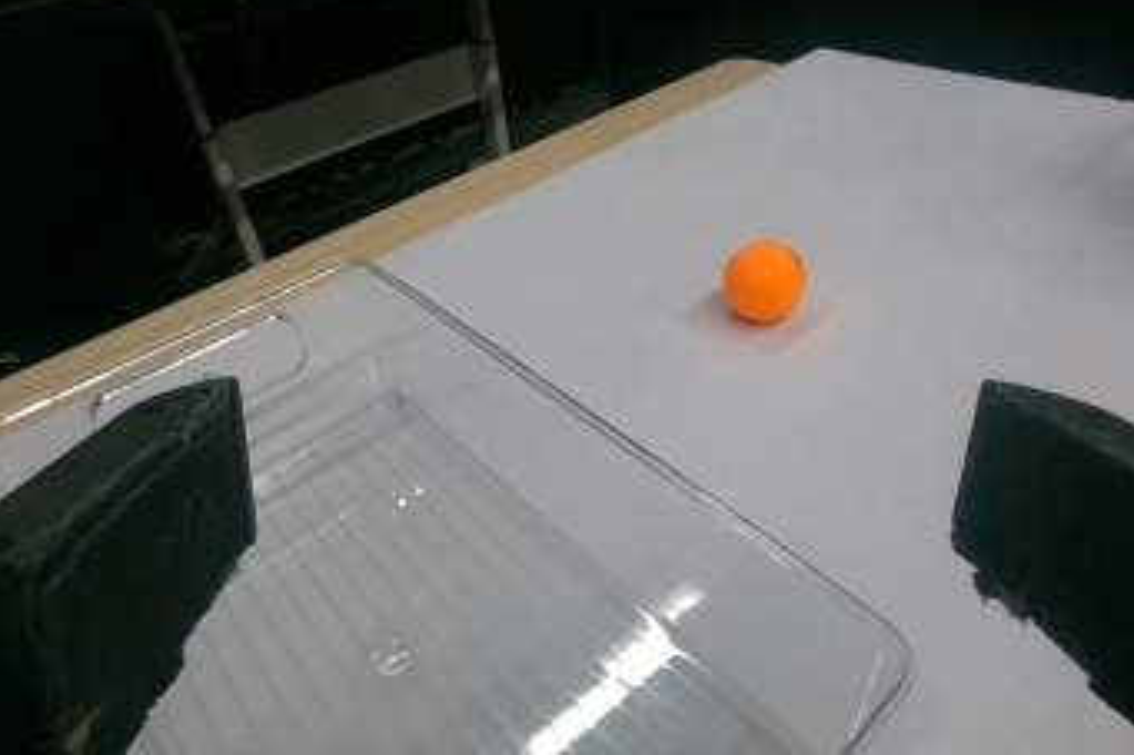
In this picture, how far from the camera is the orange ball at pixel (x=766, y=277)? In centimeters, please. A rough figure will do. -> Maybe 35 cm.
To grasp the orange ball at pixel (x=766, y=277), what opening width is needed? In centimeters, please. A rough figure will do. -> I'd put it at 4 cm.
